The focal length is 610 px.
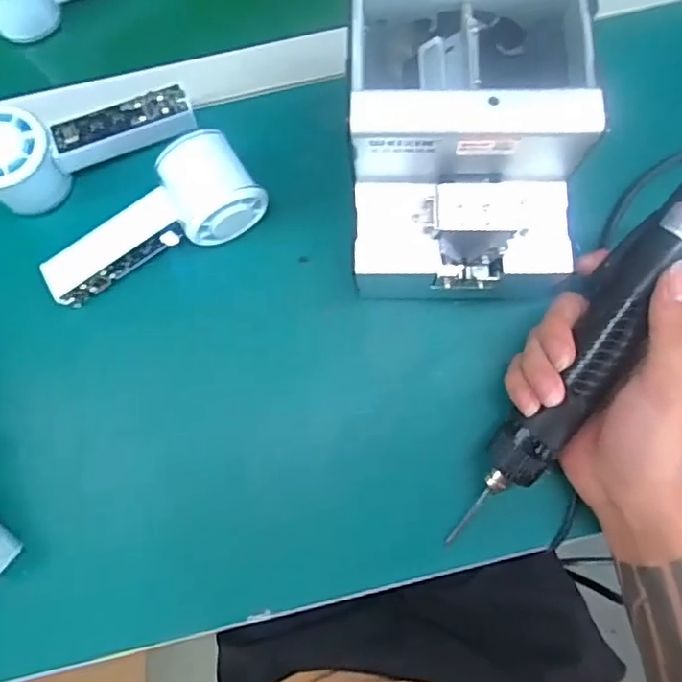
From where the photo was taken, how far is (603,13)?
471 millimetres

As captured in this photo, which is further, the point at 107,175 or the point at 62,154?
the point at 107,175

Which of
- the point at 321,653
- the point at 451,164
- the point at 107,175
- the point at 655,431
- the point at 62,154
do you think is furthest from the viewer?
the point at 321,653

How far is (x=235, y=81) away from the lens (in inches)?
16.88

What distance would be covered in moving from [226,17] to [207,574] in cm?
46.2

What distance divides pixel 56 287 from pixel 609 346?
343 mm

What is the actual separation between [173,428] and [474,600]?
258mm

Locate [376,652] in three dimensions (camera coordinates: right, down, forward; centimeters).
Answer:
(2.8, 22.8, 49.3)

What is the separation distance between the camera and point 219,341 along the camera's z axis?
1.462 feet

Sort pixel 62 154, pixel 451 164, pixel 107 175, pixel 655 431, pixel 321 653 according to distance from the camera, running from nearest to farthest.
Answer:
pixel 655 431 < pixel 451 164 < pixel 62 154 < pixel 107 175 < pixel 321 653

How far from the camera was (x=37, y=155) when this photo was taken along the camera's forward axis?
38.7 cm

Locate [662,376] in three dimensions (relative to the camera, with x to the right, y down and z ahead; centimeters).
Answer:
(16.0, 1.6, 30.0)

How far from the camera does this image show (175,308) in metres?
0.441

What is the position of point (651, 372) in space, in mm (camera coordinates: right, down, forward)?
(157, 14, 305)

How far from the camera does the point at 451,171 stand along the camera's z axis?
1.118 feet

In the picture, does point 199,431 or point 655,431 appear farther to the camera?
point 199,431

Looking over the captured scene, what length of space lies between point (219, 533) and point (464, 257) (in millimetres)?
258

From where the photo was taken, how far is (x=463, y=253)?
33.2cm

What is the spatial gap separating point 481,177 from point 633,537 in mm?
214

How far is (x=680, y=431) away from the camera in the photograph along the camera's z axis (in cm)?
31.0

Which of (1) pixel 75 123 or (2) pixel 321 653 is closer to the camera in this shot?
(1) pixel 75 123

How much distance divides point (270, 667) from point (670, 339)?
1.255 ft

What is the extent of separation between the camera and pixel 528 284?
1.188ft
